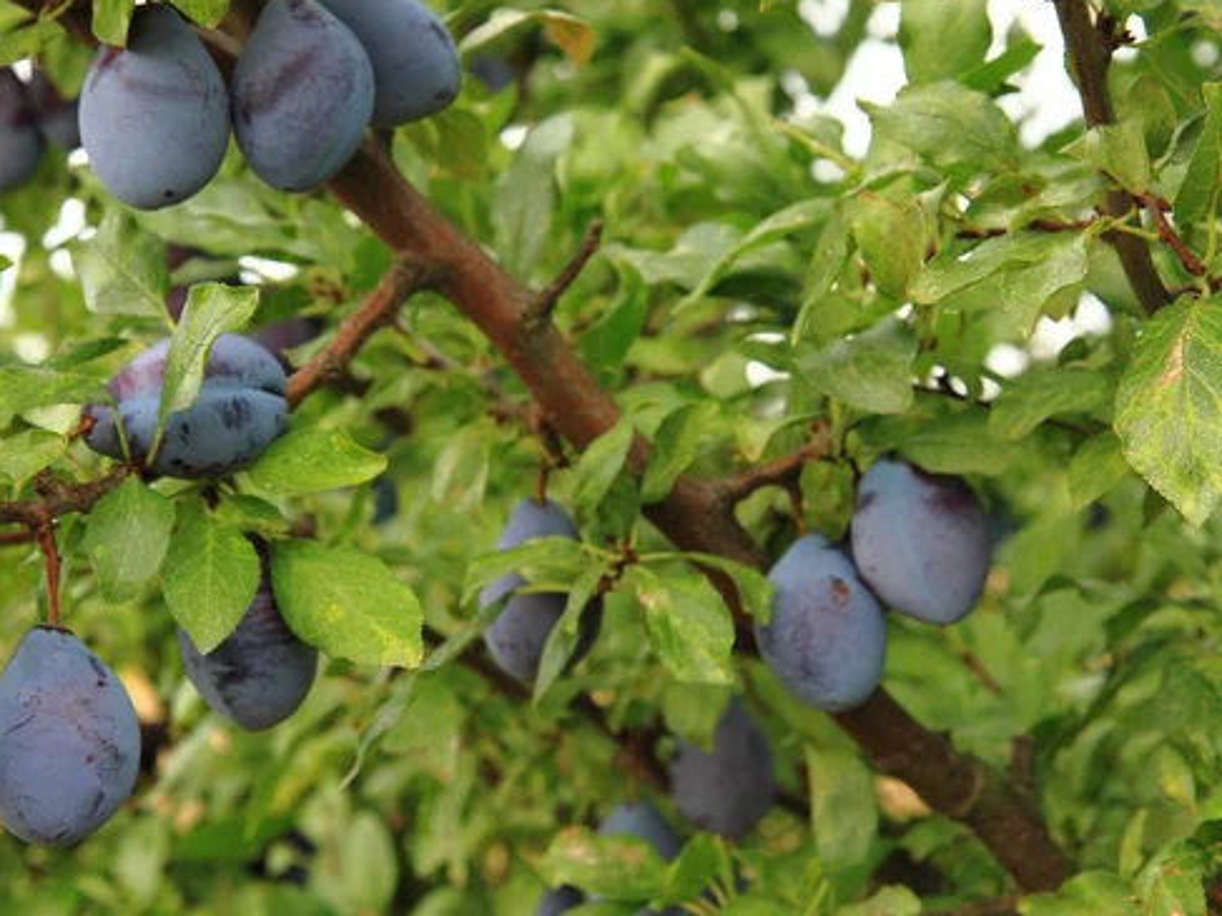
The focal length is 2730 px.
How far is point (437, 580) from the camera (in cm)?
87.3
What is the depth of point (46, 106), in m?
0.87
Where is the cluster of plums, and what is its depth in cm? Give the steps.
Pixel: (274, 91)
Endpoints: (84, 136), (450, 41)
Apparent span = √((450 - 84)² + (136 - 41)²) = 378 px
Real span ≈ 8.8 cm
Depth = focal length × real span / apparent span = 2730 × 8.8 / 378 = 63.6 cm
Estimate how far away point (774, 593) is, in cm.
69.7
